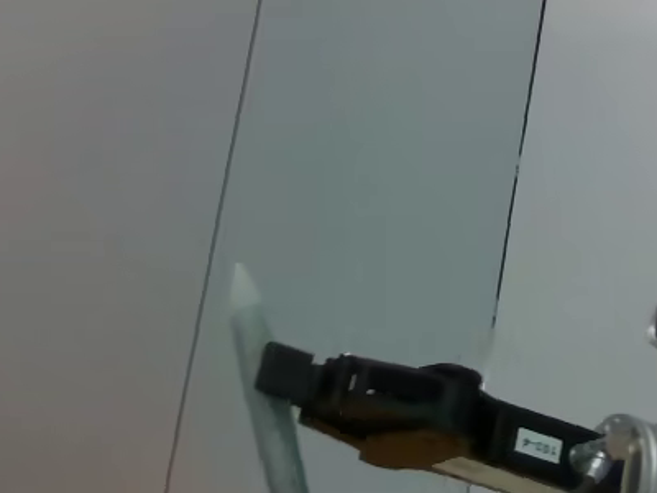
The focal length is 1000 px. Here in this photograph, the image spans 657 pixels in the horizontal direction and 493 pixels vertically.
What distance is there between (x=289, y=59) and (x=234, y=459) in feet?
0.894

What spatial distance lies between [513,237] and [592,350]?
0.136 meters

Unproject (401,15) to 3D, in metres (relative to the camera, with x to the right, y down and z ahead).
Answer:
(0.057, -0.181, 0.805)

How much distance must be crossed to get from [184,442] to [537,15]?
0.604 meters

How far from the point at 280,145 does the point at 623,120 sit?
408 millimetres

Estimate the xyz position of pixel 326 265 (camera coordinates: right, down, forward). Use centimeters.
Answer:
(-0.2, 1.4, 73.0)

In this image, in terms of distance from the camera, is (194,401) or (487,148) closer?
(194,401)

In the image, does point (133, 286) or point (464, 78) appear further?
point (464, 78)

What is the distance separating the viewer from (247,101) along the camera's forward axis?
25.77 inches

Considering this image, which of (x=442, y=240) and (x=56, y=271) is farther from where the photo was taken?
(x=442, y=240)

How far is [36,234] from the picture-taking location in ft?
1.712

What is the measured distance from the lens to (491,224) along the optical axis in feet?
3.111

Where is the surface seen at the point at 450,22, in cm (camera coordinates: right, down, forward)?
(10.3, -18.9, 86.7)

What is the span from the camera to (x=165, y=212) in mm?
596

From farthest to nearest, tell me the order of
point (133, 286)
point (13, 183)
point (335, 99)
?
point (335, 99) > point (133, 286) > point (13, 183)

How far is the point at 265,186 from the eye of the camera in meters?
0.672

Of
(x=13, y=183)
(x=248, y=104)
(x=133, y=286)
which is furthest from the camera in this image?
(x=248, y=104)

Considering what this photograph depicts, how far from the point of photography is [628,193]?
930 millimetres

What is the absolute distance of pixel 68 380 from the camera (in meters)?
0.539

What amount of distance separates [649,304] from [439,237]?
199 millimetres

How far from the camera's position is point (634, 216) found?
922 mm

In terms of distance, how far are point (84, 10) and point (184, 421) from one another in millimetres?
248

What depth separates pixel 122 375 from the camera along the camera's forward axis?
57.0 cm
